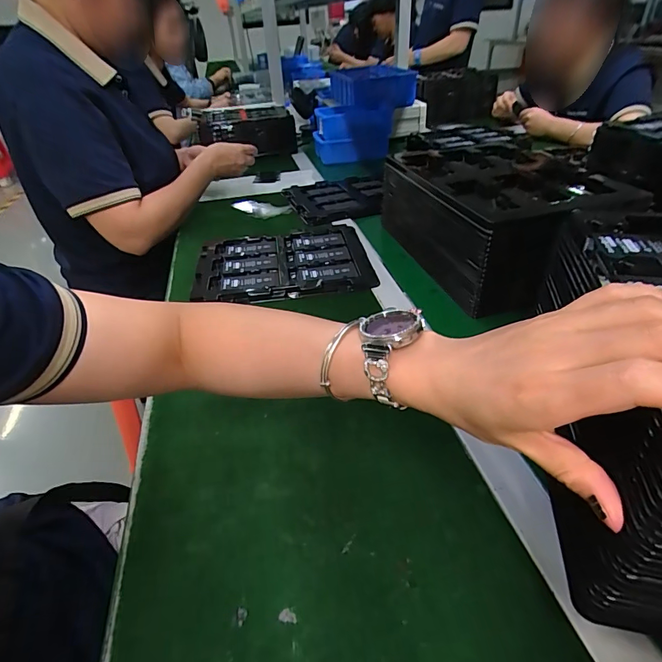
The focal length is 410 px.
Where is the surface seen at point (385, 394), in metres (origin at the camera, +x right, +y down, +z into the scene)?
(0.038, 0.044, 0.282)

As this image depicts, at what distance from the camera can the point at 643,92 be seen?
3.691ft

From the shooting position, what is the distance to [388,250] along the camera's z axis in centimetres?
70.3

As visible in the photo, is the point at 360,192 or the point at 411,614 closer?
the point at 411,614

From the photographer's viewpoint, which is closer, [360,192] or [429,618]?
[429,618]

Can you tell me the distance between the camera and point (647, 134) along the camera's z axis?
68.7 centimetres

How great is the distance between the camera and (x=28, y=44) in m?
0.670

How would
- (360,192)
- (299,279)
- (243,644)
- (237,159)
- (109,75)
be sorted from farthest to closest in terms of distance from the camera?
(360,192) > (237,159) > (109,75) > (299,279) > (243,644)

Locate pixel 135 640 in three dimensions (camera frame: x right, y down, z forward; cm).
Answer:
(-12.9, 20.5, 27.2)

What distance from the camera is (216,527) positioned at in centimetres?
33.1

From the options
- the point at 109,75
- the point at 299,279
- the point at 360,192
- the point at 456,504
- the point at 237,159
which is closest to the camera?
the point at 456,504

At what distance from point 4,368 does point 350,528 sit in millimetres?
257

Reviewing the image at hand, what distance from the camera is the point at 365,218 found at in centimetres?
85.2

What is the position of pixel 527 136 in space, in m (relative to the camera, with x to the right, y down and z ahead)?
(0.578, -0.572, 1.216)

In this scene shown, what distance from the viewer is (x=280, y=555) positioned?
313 millimetres

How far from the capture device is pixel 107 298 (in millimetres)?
307

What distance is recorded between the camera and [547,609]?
27.8 centimetres

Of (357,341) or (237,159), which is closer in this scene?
(357,341)

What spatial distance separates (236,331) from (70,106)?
58.3cm

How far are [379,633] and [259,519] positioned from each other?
4.73 inches

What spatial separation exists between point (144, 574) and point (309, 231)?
60.7 centimetres

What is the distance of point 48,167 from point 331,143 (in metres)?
0.742

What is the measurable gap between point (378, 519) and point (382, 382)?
13.0 centimetres
